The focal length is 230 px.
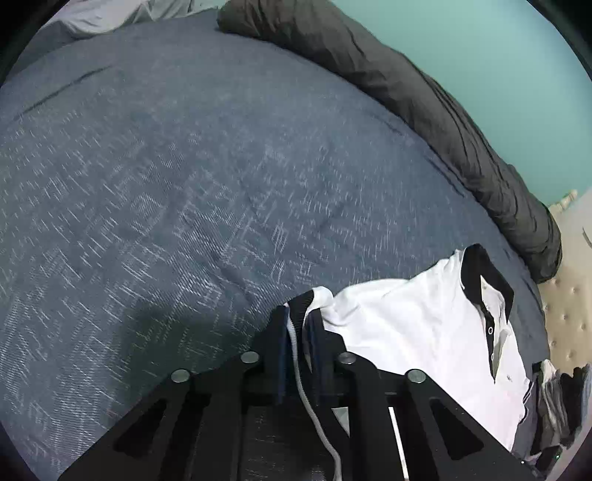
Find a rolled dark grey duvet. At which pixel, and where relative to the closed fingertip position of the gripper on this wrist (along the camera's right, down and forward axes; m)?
[425, 103], offset (0.368, -0.463, 0.344)

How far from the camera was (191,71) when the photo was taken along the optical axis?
0.765ft

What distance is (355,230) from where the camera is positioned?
21.1 cm

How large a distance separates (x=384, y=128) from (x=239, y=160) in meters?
0.380

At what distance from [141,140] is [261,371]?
0.210 m

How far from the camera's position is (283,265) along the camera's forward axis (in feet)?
0.519

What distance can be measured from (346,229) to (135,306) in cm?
17.9

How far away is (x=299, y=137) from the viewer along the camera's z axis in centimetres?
25.5

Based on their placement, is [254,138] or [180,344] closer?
[180,344]

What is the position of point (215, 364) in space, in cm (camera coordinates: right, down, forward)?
(-4.4, 6.0, 10.6)

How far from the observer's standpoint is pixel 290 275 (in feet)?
0.512

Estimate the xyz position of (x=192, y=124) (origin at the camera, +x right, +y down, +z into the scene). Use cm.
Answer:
(-10.9, -13.2, 19.0)

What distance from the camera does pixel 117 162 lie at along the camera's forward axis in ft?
0.437

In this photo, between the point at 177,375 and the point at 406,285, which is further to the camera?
the point at 406,285

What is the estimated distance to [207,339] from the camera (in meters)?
0.111

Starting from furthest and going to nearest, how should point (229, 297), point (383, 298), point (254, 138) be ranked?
1. point (254, 138)
2. point (383, 298)
3. point (229, 297)

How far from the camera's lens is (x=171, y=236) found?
13.2cm

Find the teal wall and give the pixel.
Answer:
[499, 74]

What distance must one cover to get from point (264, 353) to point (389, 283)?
0.137 meters
